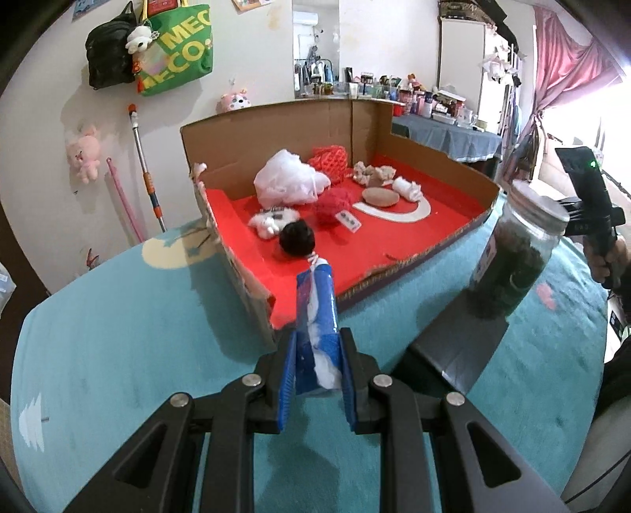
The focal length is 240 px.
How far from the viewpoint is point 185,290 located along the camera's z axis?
0.224 meters

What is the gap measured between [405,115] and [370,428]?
140.6 cm

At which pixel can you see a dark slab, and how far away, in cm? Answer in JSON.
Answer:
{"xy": [453, 347], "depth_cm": 10.6}

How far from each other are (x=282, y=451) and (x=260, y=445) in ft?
0.050

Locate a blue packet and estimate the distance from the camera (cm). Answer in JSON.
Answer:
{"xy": [315, 292], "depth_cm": 12.8}

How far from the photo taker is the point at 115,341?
0.574ft

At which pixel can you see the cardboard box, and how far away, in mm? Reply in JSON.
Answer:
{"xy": [276, 118], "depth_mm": 300}

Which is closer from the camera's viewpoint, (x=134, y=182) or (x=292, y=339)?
(x=292, y=339)

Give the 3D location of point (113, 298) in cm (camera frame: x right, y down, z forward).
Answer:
(-24.4, 2.9, 21.6)

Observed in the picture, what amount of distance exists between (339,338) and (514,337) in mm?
198

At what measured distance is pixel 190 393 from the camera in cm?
15.0

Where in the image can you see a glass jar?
(512, 252)

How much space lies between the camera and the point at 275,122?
0.303 m

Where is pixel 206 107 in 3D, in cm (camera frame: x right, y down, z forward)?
(-51.2, -77.9, 84.8)

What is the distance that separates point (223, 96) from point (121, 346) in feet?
3.708

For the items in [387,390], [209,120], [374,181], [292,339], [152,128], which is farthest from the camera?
[152,128]

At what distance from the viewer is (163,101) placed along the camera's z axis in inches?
27.84

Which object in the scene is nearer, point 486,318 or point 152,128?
point 486,318

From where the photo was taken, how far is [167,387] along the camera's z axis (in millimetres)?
150

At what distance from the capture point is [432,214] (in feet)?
1.043

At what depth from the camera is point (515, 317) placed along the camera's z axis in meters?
0.189
